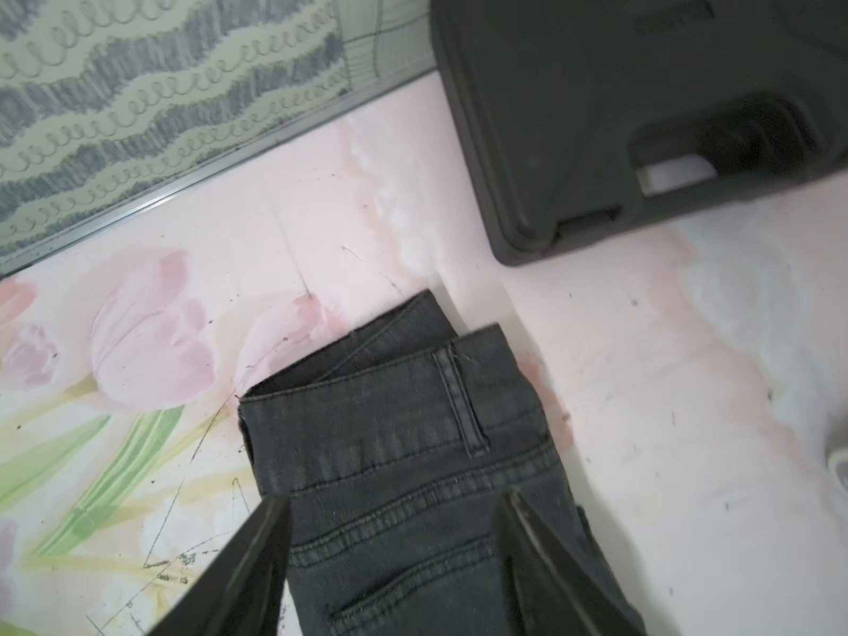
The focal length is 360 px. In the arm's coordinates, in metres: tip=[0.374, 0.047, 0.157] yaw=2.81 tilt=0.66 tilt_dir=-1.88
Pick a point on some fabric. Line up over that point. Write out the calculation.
Fabric: pixel (394, 431)
Where the gripper would land: (400, 440)
Error right in the picture ≈ -0.004 m
Error up in the picture ≈ 0.005 m
Picture right, in the arm's axes = (cos(yaw), sin(yaw)) = (cos(2.81), sin(2.81)) = (-0.946, 0.326)
Picture up, in the arm's axes = (-sin(yaw), cos(yaw)) = (-0.326, -0.946)
Move = error right × picture right + error up × picture up = -0.004 × (-0.946, 0.326) + 0.005 × (-0.326, -0.946) = (0.002, -0.006) m
New position = tip + move = (0.374, 0.047) + (0.002, -0.006) = (0.376, 0.041) m
Distance to move = √(0.002² + (-0.006)²) = 0.006 m
Already lined up (within 0.02 m)? 0.006 < 0.02, so yes
